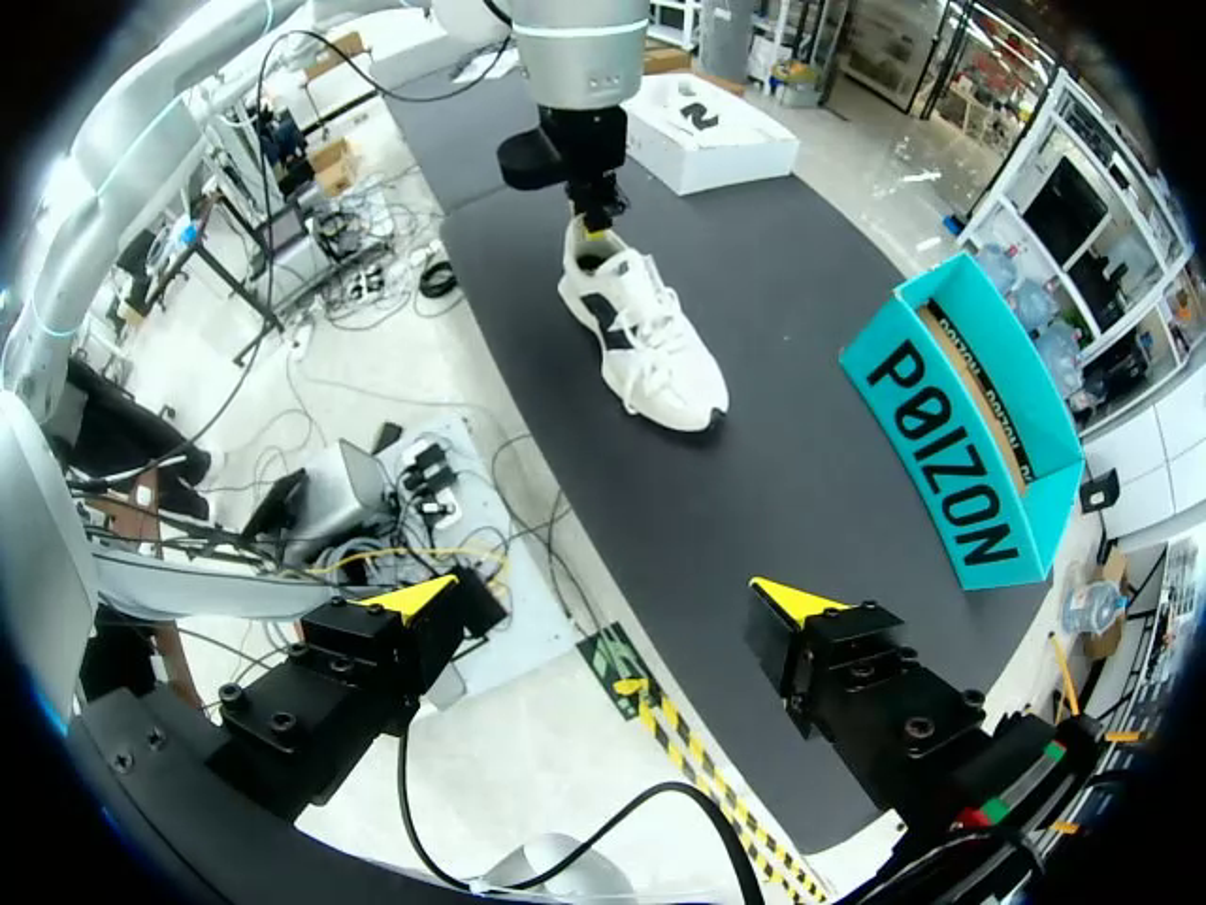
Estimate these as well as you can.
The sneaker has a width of 0.104 m.
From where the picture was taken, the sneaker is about 0.412 m away.
